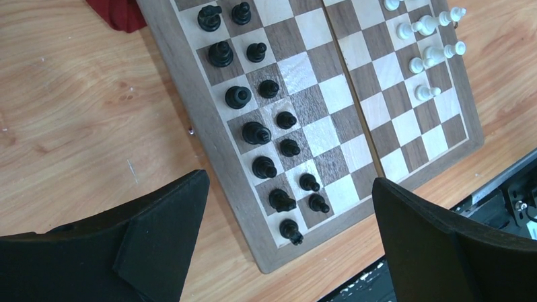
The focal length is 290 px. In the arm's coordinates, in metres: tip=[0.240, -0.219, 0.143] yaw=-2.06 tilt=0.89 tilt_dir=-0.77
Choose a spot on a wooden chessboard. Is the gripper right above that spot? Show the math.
Wooden chessboard: at (369, 134)
Going straight down, the gripper lands at: (250, 162)
Gap right in the image ≈ 0.118 m
Gap up in the image ≈ 0.027 m
Image right, in the arm's axes = (cos(yaw), sin(yaw)) = (cos(-2.06), sin(-2.06)) = (-0.470, -0.883)
Image up, in the arm's axes = (-sin(yaw), cos(yaw)) = (0.883, -0.470)
Move = gap right × image right + gap up × image up = 0.118 × (-0.470, -0.883) + 0.027 × (0.883, -0.470) = (-0.032, -0.117) m
Target = tip + move = (0.240, -0.219) + (-0.032, -0.117) = (0.208, -0.336) m
Distance to move = √((-0.032)² + (-0.117)²) = 0.121 m
Lined up (within 0.02 m)? 0.121 ≥ 0.02, so no
